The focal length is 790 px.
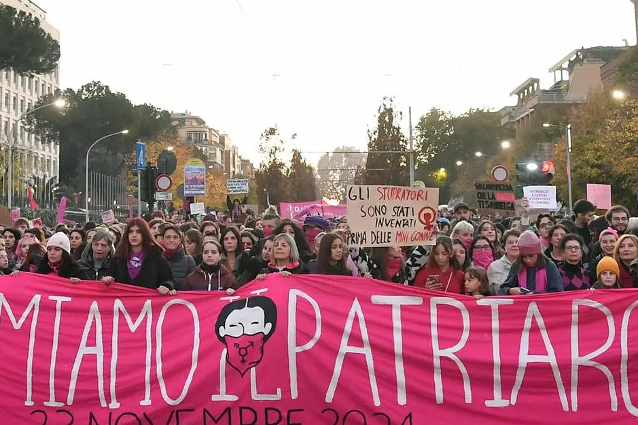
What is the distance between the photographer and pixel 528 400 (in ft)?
19.8

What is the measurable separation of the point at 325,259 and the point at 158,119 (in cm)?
7134

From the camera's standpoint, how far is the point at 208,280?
8.01m

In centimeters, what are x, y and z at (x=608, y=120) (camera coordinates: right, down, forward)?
(1671, -527, 4614)

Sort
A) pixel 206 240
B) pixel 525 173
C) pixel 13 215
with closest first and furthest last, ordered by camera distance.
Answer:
pixel 206 240 → pixel 13 215 → pixel 525 173

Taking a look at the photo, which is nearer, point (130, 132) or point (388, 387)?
point (388, 387)

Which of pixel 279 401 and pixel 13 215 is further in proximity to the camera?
pixel 13 215

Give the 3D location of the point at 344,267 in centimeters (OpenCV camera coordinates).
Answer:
(26, 57, 820)

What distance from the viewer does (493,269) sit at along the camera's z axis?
832 centimetres

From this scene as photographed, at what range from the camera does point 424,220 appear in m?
8.70

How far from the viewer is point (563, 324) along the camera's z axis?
6227 millimetres

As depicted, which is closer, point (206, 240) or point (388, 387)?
point (388, 387)

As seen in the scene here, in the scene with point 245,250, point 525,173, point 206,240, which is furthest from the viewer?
point 525,173

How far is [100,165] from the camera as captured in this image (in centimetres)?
7456

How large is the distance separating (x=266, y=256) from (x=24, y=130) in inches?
2895

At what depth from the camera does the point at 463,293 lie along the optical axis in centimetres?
705

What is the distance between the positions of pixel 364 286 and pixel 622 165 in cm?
3530

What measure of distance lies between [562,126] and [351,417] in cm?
6694

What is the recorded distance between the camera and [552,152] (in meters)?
72.5

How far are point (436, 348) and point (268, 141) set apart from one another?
5957 centimetres

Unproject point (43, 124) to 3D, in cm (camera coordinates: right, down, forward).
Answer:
(-2542, -807, 7345)

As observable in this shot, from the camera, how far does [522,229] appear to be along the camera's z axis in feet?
32.9

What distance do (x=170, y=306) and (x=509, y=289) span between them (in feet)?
10.7
